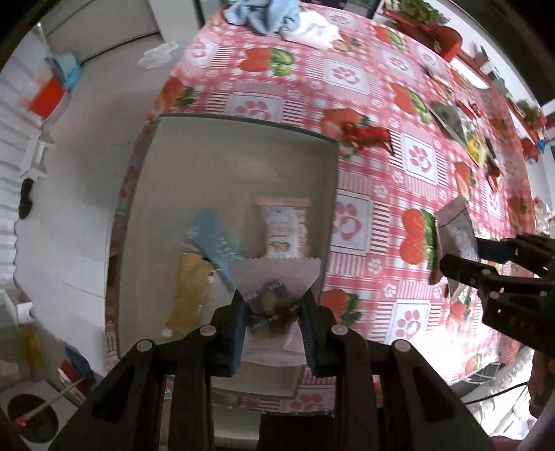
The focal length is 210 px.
Which is the more distant of the grey box seen at (243, 163) and the pale snack packet seen at (276, 278)?
A. the pale snack packet
B. the grey box

B

What's the z-distance of the pink packet seen at (283, 227) from the camera?
A. 54.2 centimetres
B. 21.6 centimetres
C. 85.9 centimetres
D. 34.2 centimetres

B

Roughly how far is the pale snack packet seen at (276, 278) from the yellow wrapper seen at (189, 291) in the actual scene?
A. 6.4 centimetres
B. 9.6 centimetres
C. 4.3 centimetres
D. 14.3 centimetres

D

What depth would a depth sensor at the camera report for the tabletop seen at (375, 87)?
A. 16.6 centimetres
B. 26.9 centimetres

B

Judge whether the spot at (338, 60) lies more than 60 centimetres away from the camera.
A. Yes
B. No

B

